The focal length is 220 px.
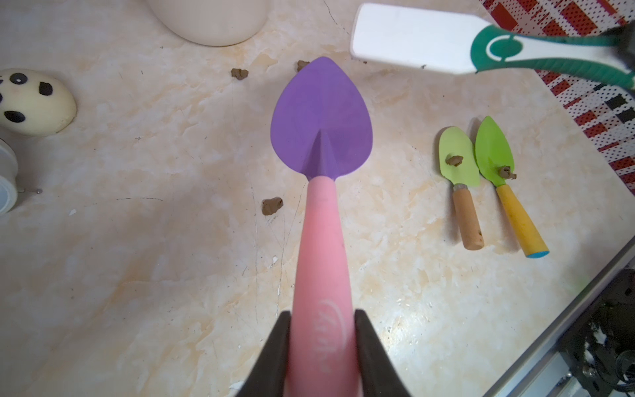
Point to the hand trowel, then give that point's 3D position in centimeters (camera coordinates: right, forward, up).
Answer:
(321, 117), at (0.1, 15.2, 5.0)

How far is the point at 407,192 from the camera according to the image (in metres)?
0.324

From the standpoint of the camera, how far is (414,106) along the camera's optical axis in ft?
1.222

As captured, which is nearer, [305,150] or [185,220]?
[305,150]

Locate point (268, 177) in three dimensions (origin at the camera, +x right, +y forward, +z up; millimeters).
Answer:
(-69, 292, 23)

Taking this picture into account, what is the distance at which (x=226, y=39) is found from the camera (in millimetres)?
320

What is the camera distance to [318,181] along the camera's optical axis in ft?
0.424

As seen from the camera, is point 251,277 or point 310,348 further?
point 251,277

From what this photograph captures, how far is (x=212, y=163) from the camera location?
11.20 inches

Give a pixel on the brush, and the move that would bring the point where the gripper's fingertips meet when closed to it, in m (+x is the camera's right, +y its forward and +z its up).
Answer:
[412,37], offset (0.063, 0.057, 0.152)

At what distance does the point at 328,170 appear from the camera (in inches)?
5.43

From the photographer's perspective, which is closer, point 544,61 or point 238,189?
point 544,61

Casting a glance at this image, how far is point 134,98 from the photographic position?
0.954 ft

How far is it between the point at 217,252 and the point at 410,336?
24.7 cm

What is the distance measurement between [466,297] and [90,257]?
44.2 cm

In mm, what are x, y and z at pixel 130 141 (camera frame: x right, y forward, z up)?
(-234, 274, 63)

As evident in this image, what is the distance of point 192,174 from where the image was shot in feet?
0.907

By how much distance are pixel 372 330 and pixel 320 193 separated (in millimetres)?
66

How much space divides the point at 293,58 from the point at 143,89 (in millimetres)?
214
